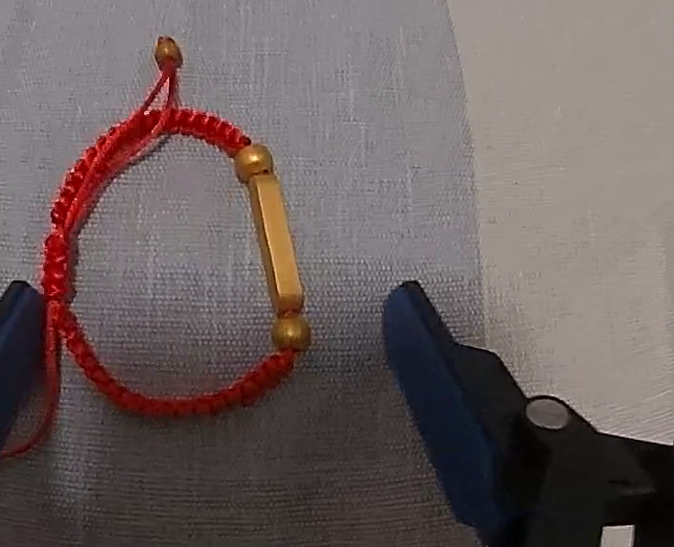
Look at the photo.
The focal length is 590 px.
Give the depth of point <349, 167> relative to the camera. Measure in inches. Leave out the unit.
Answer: 5.3
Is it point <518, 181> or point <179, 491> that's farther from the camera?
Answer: point <518, 181>
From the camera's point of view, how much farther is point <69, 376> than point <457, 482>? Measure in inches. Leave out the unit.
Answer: 1.1
